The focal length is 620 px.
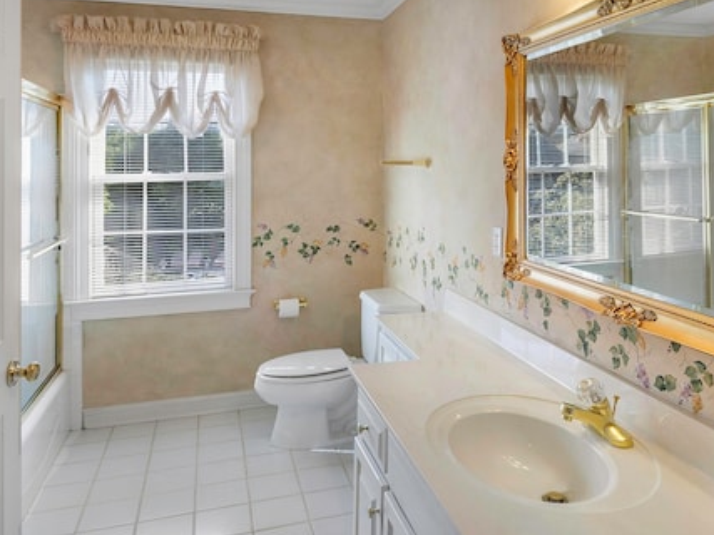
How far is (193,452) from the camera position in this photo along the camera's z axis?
10.8ft

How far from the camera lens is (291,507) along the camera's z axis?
271 centimetres

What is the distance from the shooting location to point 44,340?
3286mm

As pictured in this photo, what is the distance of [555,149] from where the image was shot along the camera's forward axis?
1861 mm

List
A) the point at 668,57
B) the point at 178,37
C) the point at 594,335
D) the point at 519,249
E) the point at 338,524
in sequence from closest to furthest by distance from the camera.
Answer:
the point at 668,57 < the point at 594,335 < the point at 519,249 < the point at 338,524 < the point at 178,37

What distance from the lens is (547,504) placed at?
1167 millimetres

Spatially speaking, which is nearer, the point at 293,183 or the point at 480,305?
the point at 480,305

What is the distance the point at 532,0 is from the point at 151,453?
9.12ft

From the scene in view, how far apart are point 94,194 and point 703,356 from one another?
3.21 meters

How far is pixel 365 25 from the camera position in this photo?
372cm

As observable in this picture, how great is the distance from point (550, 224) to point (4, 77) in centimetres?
154

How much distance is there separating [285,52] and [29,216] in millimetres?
1618

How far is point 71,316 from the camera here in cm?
356

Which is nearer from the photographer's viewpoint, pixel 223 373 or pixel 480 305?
pixel 480 305

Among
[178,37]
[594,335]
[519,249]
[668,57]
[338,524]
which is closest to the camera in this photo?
[668,57]

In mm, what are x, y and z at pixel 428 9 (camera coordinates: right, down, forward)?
(346, -1237, 2912)

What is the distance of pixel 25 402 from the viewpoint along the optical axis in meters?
2.97

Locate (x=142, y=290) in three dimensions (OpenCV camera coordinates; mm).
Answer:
(-1207, 125, 3688)

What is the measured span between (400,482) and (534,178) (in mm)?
1062

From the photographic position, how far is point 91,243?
11.8ft

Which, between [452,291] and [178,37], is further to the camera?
[178,37]

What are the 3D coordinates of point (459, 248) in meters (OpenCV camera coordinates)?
(0.45, -0.08, 2.67)

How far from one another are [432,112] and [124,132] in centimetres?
177
